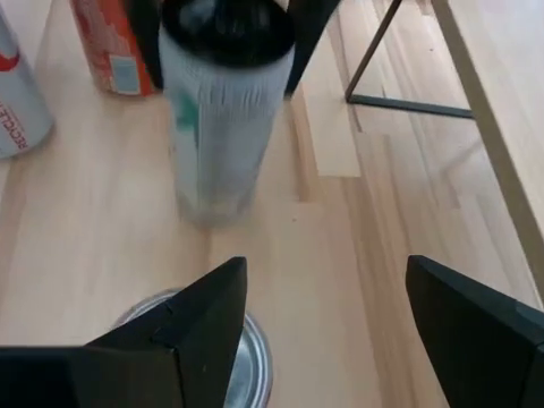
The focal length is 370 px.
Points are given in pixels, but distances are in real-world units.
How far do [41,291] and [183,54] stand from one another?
7.31 inches

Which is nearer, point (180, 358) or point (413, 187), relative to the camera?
point (180, 358)

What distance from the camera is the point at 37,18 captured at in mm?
336

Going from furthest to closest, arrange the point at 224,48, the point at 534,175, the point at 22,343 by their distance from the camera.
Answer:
the point at 22,343 → the point at 534,175 → the point at 224,48

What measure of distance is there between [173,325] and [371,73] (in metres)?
0.388

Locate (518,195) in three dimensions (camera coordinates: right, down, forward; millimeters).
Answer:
(115, -4, 164)

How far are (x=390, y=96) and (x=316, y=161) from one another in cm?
12.9

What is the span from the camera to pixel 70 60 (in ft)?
1.056

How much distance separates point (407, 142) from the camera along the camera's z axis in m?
0.359

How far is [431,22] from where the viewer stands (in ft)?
1.534

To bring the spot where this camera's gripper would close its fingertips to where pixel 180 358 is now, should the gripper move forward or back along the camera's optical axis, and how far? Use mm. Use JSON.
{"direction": "back", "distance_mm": 47}

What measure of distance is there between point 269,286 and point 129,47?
0.197 m

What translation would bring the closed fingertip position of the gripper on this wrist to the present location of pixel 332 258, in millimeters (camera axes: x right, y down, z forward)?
(30, 24, 177)

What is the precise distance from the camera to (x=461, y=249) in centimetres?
31.3

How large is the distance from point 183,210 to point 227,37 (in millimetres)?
160

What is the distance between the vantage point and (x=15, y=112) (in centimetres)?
24.2

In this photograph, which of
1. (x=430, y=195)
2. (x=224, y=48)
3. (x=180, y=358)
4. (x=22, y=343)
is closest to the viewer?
(x=180, y=358)

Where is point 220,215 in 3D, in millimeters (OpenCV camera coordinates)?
(-36, 8, 263)

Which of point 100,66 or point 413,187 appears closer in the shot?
point 100,66

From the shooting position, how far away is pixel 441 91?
406 mm

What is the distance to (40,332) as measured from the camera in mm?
227

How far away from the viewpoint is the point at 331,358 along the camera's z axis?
0.822 ft

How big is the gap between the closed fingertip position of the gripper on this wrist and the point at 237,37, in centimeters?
9.7

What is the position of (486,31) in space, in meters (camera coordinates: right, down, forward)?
(0.132, -0.106, 0.216)

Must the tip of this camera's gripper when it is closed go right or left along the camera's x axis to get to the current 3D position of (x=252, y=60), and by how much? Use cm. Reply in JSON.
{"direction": "left", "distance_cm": 2.5}

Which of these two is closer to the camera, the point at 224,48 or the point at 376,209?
the point at 224,48

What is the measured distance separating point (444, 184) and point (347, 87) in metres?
0.138
